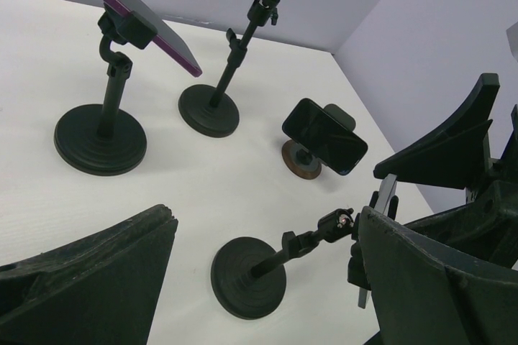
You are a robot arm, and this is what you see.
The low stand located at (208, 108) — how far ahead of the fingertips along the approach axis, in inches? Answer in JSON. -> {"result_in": 14.0}
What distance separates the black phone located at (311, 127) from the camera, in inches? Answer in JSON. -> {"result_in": 21.7}
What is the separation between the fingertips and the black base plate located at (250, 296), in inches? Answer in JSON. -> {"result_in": 12.0}
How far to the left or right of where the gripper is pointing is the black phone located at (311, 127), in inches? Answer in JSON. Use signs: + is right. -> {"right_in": 2.6}
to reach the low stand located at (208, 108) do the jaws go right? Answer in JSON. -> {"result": false}
